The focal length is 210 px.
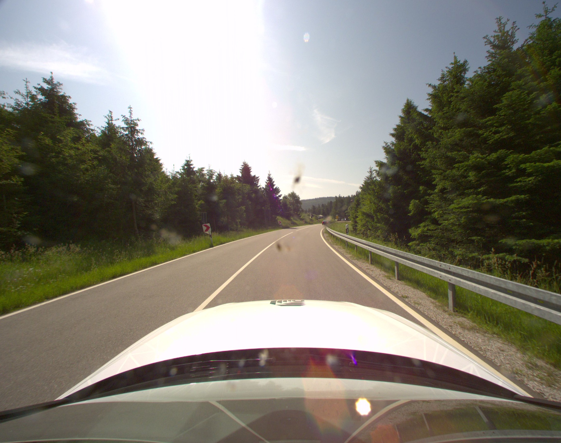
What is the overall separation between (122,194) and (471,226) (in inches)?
759

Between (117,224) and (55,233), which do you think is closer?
(55,233)

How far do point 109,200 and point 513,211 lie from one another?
19.7 m

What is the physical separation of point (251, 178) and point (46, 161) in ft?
116

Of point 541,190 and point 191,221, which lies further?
point 191,221

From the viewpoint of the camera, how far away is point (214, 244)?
14.3m

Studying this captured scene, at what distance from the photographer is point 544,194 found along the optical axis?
24.9 ft

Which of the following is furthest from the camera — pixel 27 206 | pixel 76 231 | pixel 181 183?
pixel 181 183

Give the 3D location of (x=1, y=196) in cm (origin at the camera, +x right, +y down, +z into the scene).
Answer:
(-1263, -106, 937)

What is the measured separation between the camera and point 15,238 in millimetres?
8492

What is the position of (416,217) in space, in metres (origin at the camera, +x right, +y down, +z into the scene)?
(10.21, -0.19, 16.18)

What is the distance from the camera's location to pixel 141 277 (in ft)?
20.5

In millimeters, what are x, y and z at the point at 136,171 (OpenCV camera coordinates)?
(-10729, -3478, 15184)

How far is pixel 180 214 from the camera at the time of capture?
856 inches

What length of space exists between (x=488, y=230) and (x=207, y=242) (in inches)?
583

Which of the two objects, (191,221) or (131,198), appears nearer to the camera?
(131,198)

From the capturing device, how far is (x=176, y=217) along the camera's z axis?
21656mm

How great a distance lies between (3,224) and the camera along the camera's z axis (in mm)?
9187

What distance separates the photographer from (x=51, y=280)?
564 cm

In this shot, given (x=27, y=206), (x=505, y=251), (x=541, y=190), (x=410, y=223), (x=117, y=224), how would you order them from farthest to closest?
(x=410, y=223), (x=117, y=224), (x=27, y=206), (x=505, y=251), (x=541, y=190)

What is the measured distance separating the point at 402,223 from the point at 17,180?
24307 mm

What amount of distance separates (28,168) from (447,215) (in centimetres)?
2161

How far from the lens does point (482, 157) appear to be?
29.3 ft
